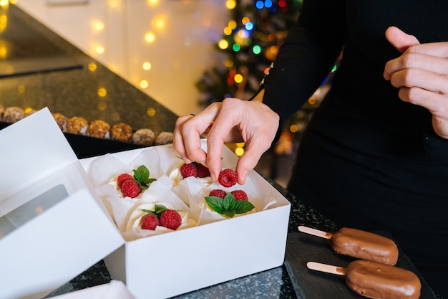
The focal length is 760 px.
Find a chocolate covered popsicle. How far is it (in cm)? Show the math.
Pixel: (359, 244)
Edge pixels: (298, 228), (398, 254)
Apparent span = sqrt((398 - 298)^2 + (254 - 228)^2) = 103 px
Actual span ≈ 10.0 cm
Distance from the camera = focal length * actual span / apparent span = 760 * 10.0 / 103 = 73.8 cm
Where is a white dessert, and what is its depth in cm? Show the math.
Pixel: (151, 207)
Edge pixels: (129, 216), (195, 221)
Apparent span = sqrt((195 - 129)^2 + (221 - 216)^2) = 66 px
Actual span ≈ 6.2 cm
Distance from the camera = focal length * actual span / apparent span = 760 * 6.2 / 66 = 71.4 cm
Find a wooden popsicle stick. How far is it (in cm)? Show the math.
Pixel: (326, 268)
Edge pixels: (306, 264), (345, 272)
Apparent span = sqrt((345 - 306)^2 + (272 - 264)^2) = 40 px
Actual span ≈ 3.8 cm
Distance from the camera = focal length * actual span / apparent span = 760 * 3.8 / 40 = 72.2 cm
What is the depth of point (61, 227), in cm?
60.5
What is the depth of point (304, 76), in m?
0.974
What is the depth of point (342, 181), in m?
0.973
